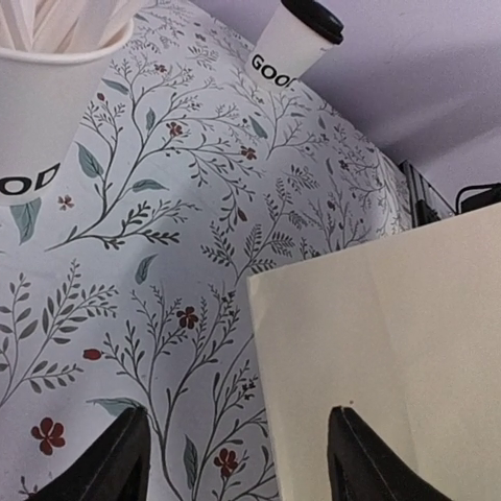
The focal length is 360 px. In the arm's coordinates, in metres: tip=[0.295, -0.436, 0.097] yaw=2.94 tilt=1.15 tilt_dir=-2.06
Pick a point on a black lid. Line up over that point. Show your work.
Black lid: at (311, 13)
Spot straight below the gripper: (142, 438)
Error right in the image ≈ 0.077 m
Error up in the image ≈ 0.390 m
Image right, in the arm's axes = (cos(yaw), sin(yaw)) = (cos(2.94), sin(2.94)) = (-0.980, 0.200)
Image up, in the arm's axes = (-sin(yaw), cos(yaw)) = (-0.200, -0.980)
Move = error right × image right + error up × image up = 0.077 × (-0.980, 0.200) + 0.390 × (-0.200, -0.980) = (-0.153, -0.367) m
Goal = tip + move = (0.295, -0.436) + (-0.153, -0.367) = (0.142, -0.803) m
Distance to move = √((-0.153)² + (-0.367)²) = 0.398 m
Lined up to begin with (within 0.02 m)? 0.398 ≥ 0.02, so no
